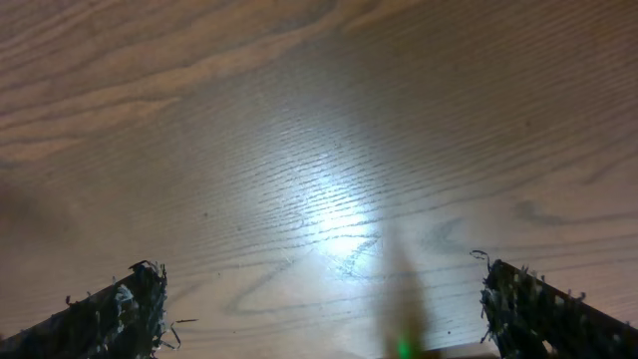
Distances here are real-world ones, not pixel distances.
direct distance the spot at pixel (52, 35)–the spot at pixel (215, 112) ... 0.137 m
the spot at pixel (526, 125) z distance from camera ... 0.248 m
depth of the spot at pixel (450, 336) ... 0.348 m
